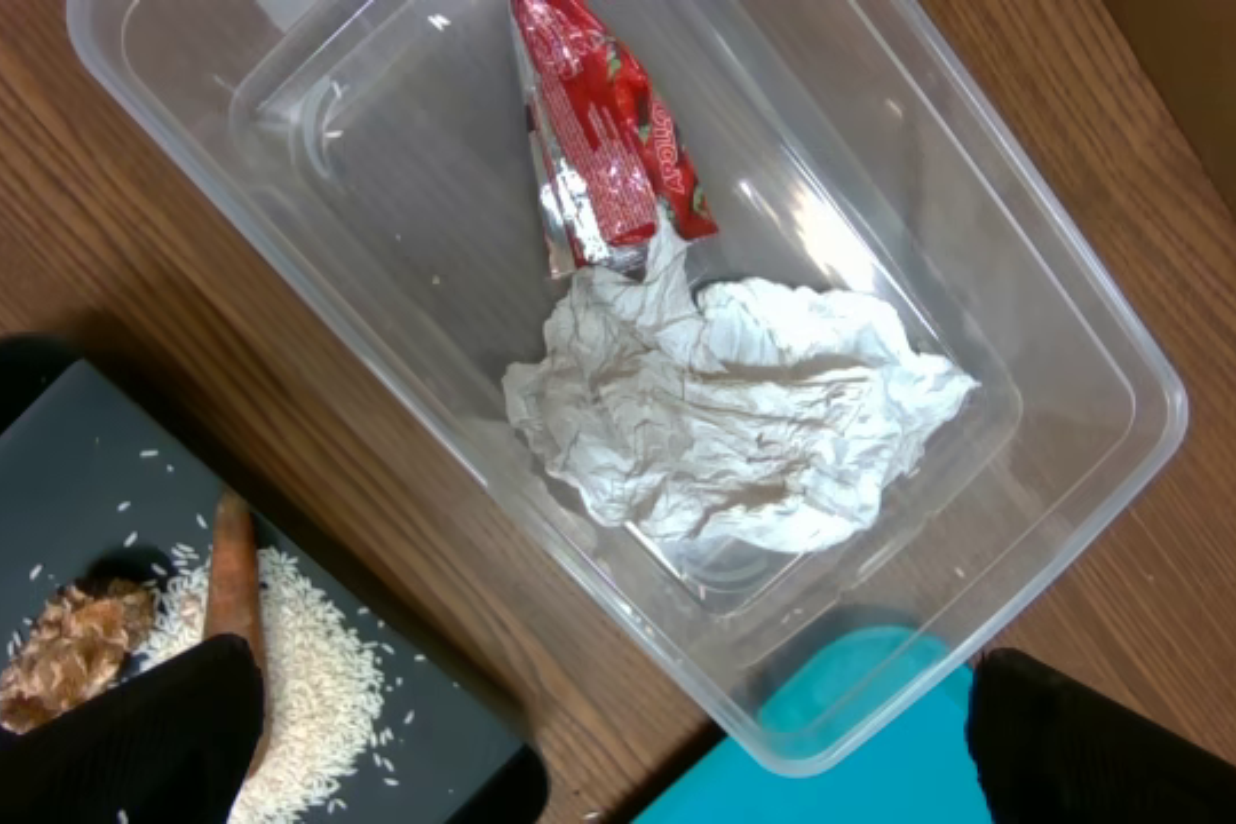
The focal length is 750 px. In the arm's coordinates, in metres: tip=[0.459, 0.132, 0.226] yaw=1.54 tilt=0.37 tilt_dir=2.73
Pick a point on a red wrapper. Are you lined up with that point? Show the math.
Red wrapper: pixel (612, 163)
Spot straight below the gripper: (544, 447)
Error right in the picture ≈ 0.024 m
Error up in the picture ≈ 0.105 m
Picture right, in the arm's axes = (cos(yaw), sin(yaw)) = (cos(1.54), sin(1.54)) = (0.031, 1.000)
Picture up, in the arm's axes = (-sin(yaw), cos(yaw)) = (-1.000, 0.031)
Move = error right × picture right + error up × picture up = 0.024 × (0.031, 1.000) + 0.105 × (-1.000, 0.031) = (-0.104, 0.027) m
Target = tip + move = (0.459, 0.132) + (-0.104, 0.027) = (0.355, 0.159) m
Distance to move = √((-0.104)² + 0.027²) = 0.107 m
Lined up (within 0.02 m)? 0.107 ≥ 0.02, so no
